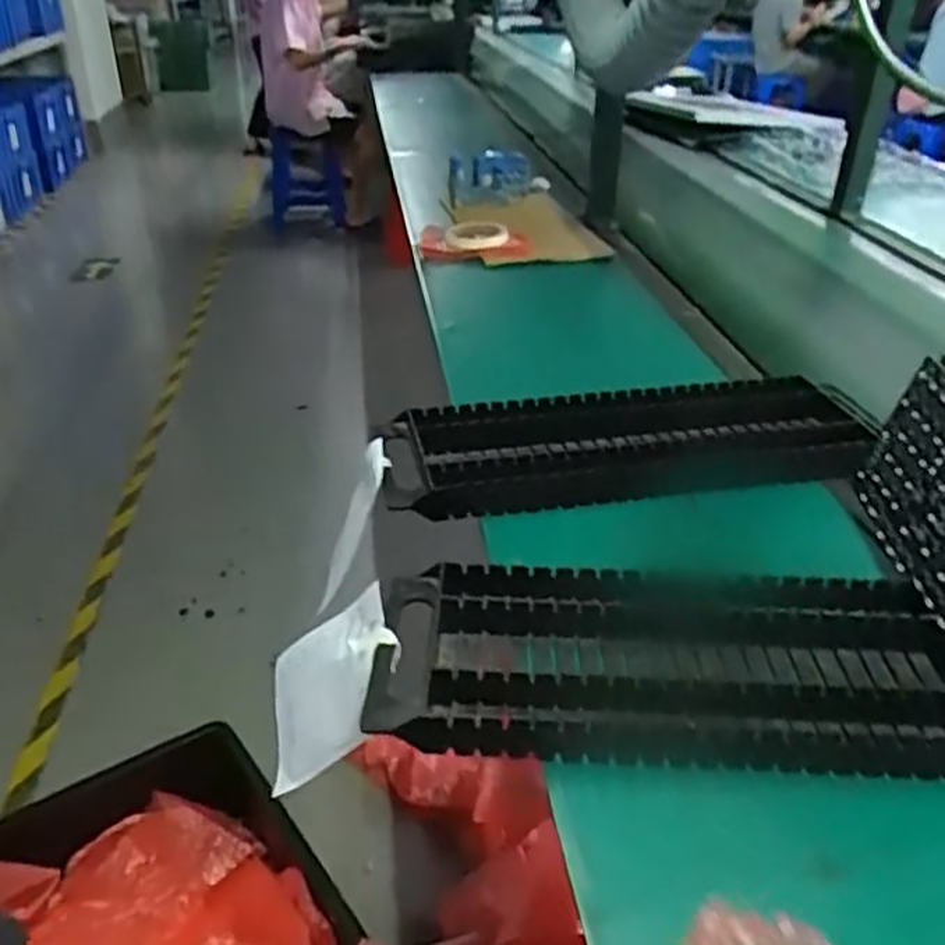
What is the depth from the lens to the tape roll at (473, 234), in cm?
126.3
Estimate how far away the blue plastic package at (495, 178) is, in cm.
144.7
